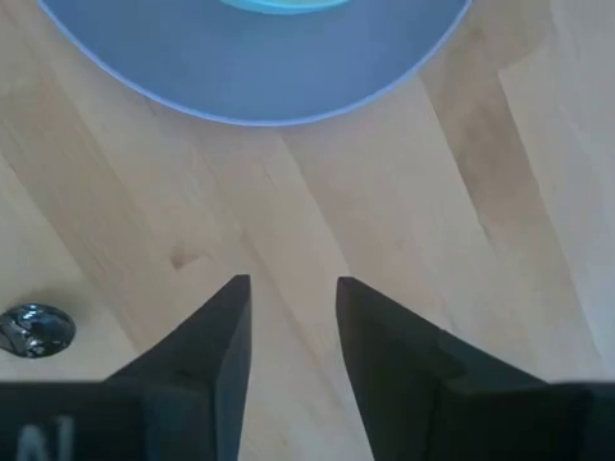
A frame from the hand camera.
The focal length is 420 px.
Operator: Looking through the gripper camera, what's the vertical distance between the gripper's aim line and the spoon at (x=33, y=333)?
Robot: Shift 8.7 centimetres down to line up.
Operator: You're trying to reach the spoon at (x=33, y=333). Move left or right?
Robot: My answer: left.
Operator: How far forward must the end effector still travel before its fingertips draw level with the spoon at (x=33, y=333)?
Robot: Approximately 11.1 centimetres.
